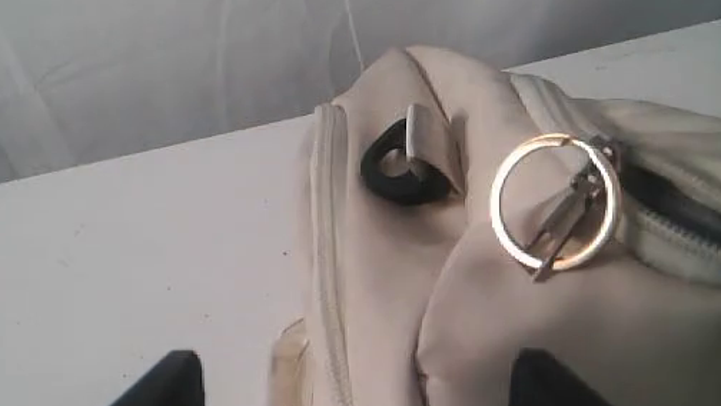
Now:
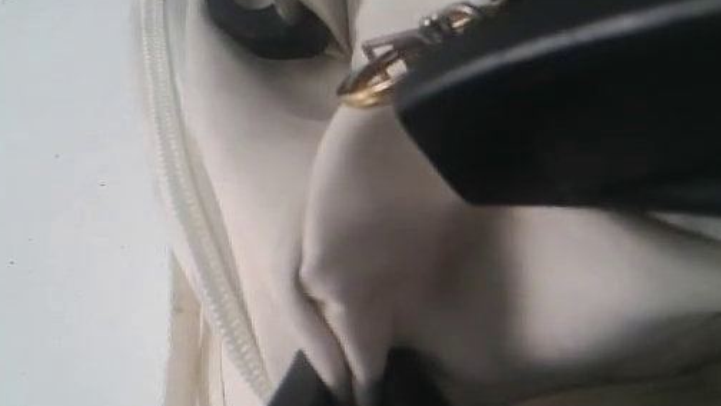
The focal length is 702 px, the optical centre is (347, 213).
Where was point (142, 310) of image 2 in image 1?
out of view
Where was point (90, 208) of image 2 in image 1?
[192, 328]
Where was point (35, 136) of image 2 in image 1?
[149, 264]
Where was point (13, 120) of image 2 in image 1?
[131, 250]
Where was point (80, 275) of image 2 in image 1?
hidden
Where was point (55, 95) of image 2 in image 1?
[168, 231]
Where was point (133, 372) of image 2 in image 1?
out of view
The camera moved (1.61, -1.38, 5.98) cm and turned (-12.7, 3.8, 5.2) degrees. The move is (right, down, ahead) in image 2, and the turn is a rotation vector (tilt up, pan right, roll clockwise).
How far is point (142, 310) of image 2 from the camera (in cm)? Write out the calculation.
Match in image 1: out of view, so can't triangulate
Estimated depth: about 34.4 cm
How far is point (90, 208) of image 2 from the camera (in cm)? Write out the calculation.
Match in image 1: (192, 328)
Lens distortion: small
Corrected for the turn = (192, 328) rotated by (12.7, -3.8, -5.2) degrees = (149, 188)
Parallax in x = 149 - 90 = 59 px
Pixels from centre = 149 - 347 = -198 px
Depth = (focal length * move right - pixels from centre * move ahead) / parallax = (702 * 1.61 - (-198) * 5.98) / 59 = (1130.22 - (-1184.04)) / 59 = 2314.26 / 59 = 39.2 cm
